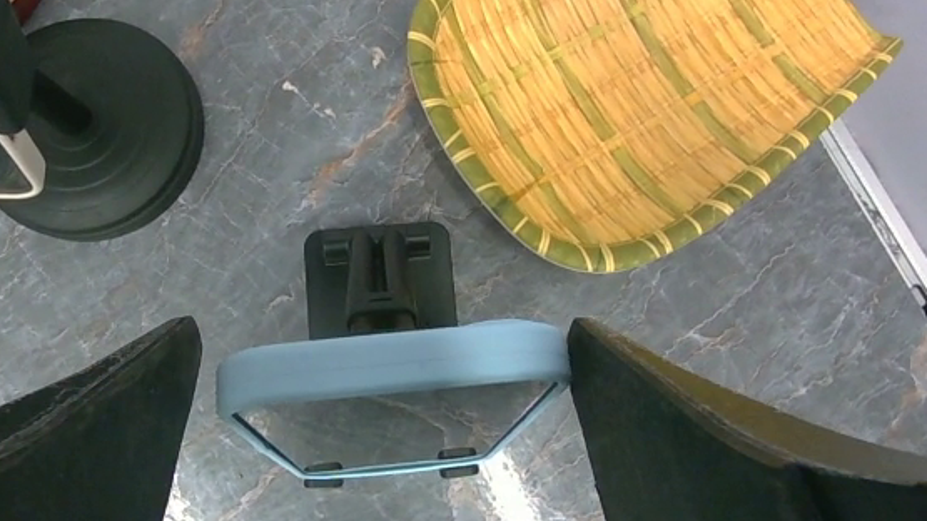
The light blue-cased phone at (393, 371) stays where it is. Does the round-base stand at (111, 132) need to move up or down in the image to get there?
Down.
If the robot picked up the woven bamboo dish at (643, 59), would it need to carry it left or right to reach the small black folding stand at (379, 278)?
Left.
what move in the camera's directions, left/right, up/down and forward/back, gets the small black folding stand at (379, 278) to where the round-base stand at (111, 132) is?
Left 128mm, then up 66mm, then forward 52mm.
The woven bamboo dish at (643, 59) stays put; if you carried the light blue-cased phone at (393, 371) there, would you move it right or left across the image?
Right.
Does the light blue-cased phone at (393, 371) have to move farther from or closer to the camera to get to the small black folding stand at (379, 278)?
Farther.
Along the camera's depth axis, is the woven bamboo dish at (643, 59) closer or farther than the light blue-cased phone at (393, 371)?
Farther.
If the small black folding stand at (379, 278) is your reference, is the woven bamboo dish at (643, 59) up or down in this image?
Up.
